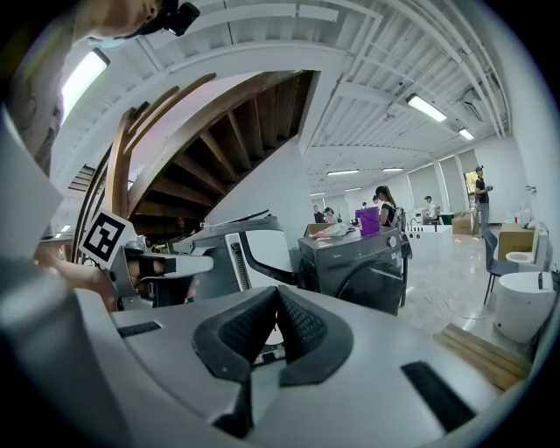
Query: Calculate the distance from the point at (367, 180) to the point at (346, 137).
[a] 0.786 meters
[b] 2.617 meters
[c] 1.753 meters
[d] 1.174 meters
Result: [b]
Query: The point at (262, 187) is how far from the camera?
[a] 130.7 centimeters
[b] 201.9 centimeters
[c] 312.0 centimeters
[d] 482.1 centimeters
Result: [b]
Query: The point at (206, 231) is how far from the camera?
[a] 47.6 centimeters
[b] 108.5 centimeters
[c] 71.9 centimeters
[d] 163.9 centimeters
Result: [c]
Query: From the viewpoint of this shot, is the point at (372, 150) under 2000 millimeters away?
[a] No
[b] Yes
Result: [a]
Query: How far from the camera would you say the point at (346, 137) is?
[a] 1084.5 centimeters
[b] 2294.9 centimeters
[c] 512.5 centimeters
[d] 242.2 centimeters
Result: [d]
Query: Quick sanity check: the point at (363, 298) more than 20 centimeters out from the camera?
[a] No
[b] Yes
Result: [b]
